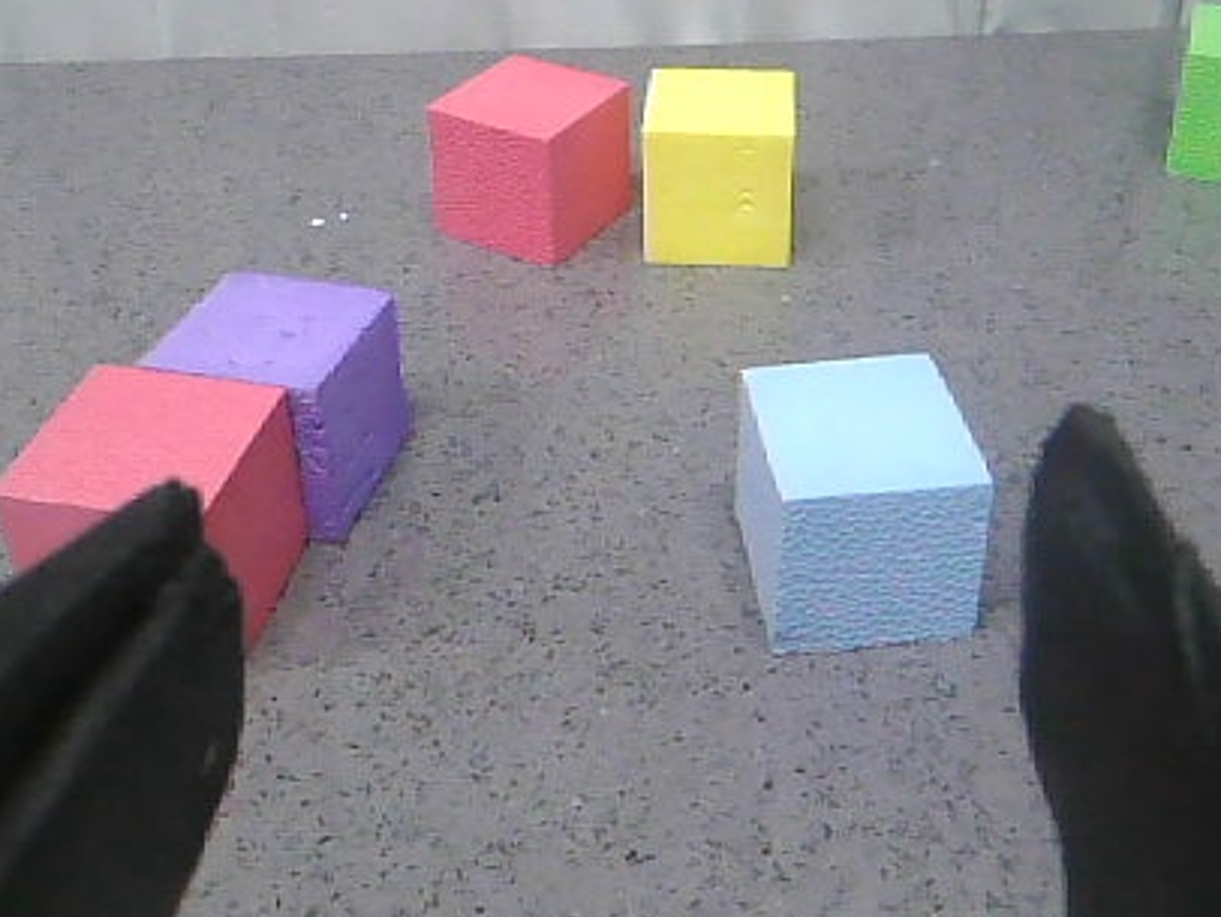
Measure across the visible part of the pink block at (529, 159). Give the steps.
Actual size ≈ 8.8 cm
Opposite edges: (529, 58), (529, 260)
Apparent size = 260 − 58 = 202 px
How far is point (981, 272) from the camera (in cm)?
60.1
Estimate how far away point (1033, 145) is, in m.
0.696
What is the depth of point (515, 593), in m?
0.448
